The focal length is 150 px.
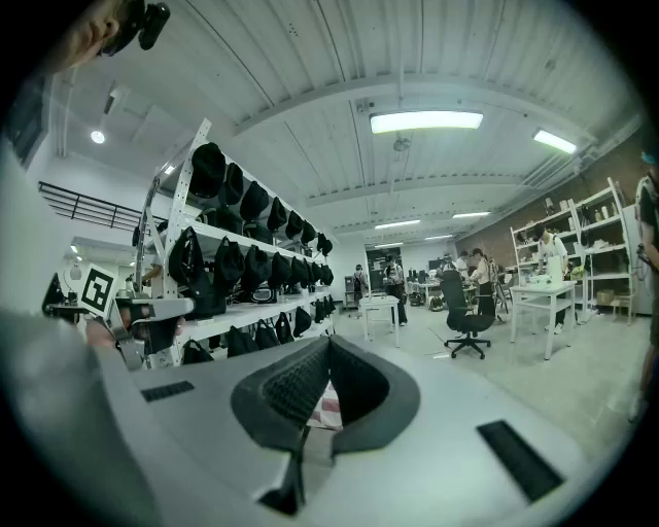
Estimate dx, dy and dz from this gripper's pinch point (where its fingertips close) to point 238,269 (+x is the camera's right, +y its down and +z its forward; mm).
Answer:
(-401, -19, 532)

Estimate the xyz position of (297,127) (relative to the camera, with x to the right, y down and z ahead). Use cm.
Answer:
(-36.7, -153.3, 142.6)

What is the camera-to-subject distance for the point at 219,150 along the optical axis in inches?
20.71

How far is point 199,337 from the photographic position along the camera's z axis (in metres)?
0.461

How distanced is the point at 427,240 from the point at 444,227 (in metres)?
0.766

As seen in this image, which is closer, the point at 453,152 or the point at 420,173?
the point at 453,152

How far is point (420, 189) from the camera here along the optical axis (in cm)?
257.7

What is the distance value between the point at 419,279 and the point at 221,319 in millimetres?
5650

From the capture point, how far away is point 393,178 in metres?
2.285

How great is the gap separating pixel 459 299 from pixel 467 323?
1.344 feet

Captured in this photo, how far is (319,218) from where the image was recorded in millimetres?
4115

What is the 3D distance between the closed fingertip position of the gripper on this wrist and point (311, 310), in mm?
2317

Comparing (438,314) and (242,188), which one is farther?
(438,314)

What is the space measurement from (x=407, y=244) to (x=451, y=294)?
158.79 inches

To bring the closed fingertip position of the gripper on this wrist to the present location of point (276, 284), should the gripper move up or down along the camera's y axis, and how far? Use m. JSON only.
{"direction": "down", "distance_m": 0.100}

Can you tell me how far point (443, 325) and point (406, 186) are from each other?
2.857m

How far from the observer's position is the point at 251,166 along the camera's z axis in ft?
6.257

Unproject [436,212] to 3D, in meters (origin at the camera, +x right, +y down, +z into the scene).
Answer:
(3.252, -1.495, 4.084)

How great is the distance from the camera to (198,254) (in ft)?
1.631

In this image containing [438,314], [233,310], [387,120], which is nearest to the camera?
[233,310]

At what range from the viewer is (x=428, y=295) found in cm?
432.5

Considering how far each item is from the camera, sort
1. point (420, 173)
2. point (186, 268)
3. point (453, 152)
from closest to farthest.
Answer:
point (186, 268), point (453, 152), point (420, 173)

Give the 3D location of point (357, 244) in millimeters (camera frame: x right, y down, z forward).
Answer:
(997, -599, 5368)

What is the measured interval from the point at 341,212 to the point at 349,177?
4.655 ft

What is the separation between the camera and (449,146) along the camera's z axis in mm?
1625

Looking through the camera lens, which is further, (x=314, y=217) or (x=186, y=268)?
(x=314, y=217)

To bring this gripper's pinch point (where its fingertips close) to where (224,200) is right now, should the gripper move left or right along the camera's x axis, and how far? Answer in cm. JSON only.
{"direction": "left", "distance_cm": 48.1}
